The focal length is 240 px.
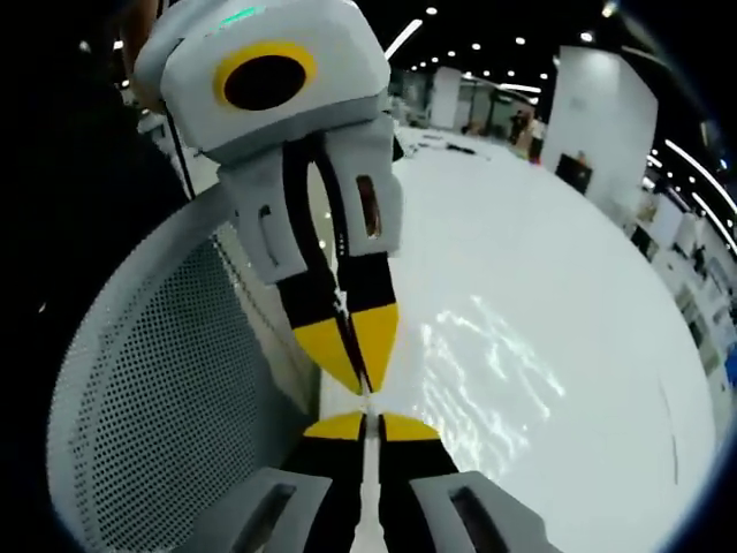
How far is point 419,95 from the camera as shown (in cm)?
382.2

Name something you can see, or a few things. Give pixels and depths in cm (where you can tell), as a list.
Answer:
- white pillar [592, 105]
- white table [553, 254]: 37.6 cm

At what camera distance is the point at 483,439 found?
0.558ft

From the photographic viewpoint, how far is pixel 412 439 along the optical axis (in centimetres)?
8.1

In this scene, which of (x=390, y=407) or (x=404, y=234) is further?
(x=404, y=234)

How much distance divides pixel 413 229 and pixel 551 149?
9.320ft

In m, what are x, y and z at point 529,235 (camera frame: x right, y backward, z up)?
(0.328, -0.413, 0.121)

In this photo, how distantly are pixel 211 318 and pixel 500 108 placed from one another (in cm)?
558.4

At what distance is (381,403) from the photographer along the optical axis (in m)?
0.196

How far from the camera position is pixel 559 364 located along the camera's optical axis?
0.715 feet

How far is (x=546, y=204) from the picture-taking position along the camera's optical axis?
572mm

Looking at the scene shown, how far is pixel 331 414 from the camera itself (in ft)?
0.610

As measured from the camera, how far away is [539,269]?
33.9cm

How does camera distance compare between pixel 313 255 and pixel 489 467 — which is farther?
pixel 489 467

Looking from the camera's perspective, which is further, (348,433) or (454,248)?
(454,248)

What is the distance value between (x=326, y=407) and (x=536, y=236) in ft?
1.622

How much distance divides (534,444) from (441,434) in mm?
101

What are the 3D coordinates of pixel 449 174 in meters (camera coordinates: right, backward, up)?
(0.230, -0.611, 0.344)
